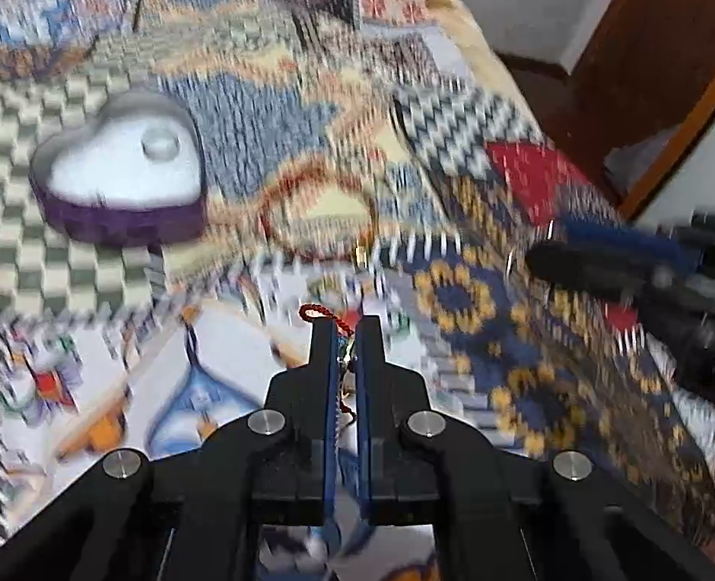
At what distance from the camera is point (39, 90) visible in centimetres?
23.9

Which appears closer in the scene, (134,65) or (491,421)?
(491,421)

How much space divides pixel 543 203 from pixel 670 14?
1.798 meters

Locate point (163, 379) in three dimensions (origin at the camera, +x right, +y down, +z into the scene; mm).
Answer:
(-74, 37, 170)

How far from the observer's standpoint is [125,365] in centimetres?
18.1

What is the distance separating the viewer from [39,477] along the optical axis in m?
0.139

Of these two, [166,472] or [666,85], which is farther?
[666,85]

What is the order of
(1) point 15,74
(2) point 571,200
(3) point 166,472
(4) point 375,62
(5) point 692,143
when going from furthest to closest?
(5) point 692,143 → (4) point 375,62 → (2) point 571,200 → (1) point 15,74 → (3) point 166,472

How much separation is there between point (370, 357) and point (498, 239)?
0.711ft

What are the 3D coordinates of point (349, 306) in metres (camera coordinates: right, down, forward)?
(-0.004, 0.007, 0.209)

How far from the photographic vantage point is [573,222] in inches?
6.25

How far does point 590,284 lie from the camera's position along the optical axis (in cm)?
13.4

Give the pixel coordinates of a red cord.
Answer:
(316, 310)

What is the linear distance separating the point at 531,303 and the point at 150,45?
39.4cm

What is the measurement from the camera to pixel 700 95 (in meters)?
1.296

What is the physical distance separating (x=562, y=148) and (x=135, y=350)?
1824 millimetres

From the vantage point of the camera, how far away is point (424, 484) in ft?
0.245

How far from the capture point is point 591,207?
381 millimetres
